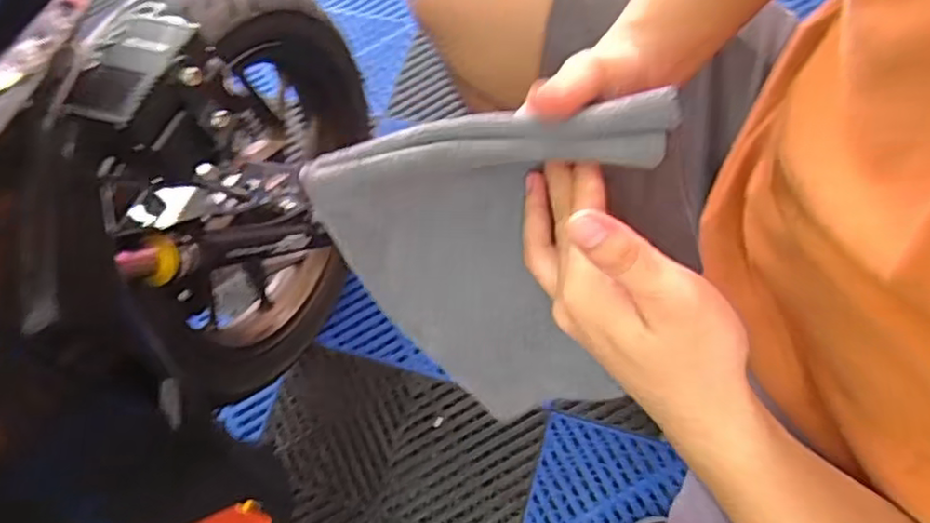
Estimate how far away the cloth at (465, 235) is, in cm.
36.3
